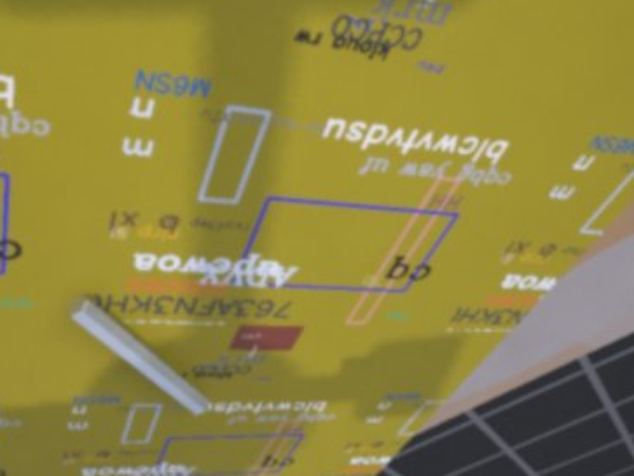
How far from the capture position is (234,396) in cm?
17.7

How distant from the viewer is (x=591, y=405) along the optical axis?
0.30 metres

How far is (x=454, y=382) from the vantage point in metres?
0.21

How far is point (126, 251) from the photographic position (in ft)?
0.41

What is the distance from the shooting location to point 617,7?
12.1 centimetres

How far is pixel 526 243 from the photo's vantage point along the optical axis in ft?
0.54

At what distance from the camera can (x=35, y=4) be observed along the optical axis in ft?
0.28

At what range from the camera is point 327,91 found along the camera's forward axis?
0.11 meters

